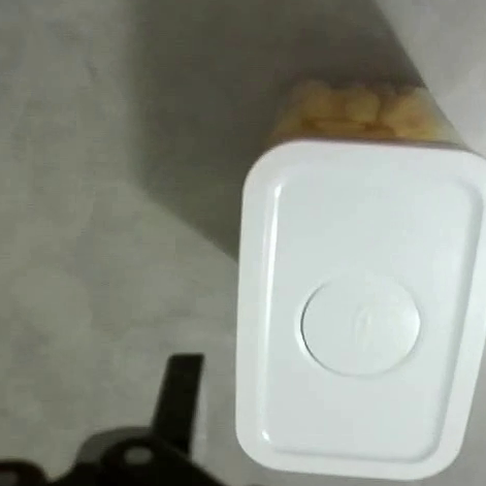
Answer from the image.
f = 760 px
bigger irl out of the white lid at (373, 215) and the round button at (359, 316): the white lid
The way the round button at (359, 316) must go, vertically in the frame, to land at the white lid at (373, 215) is up.
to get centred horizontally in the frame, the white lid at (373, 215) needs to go left.
